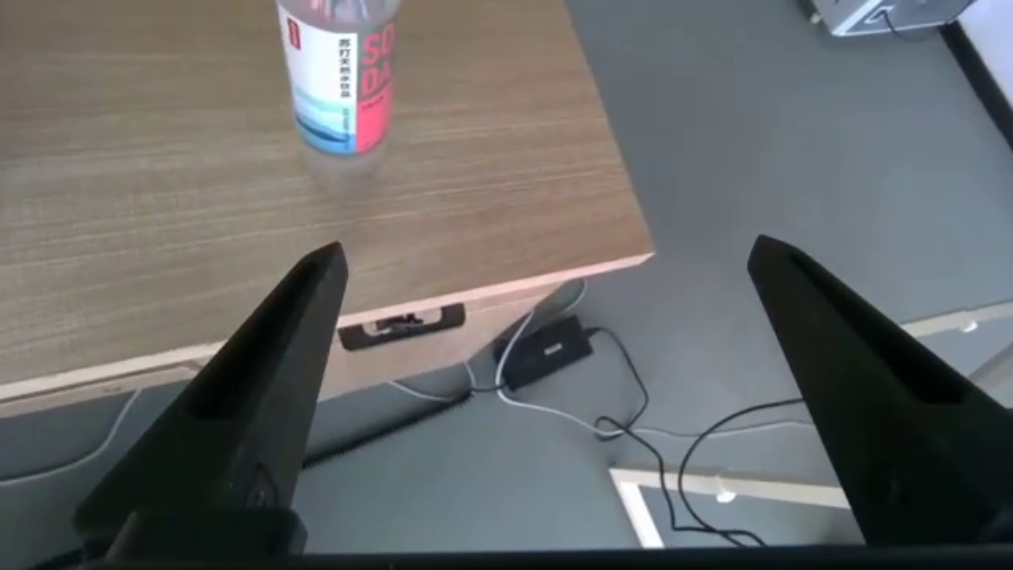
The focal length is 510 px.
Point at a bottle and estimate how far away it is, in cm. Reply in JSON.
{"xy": [339, 32], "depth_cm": 22.2}
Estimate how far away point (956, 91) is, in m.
1.947
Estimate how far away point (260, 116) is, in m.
0.356
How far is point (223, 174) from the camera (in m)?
0.337
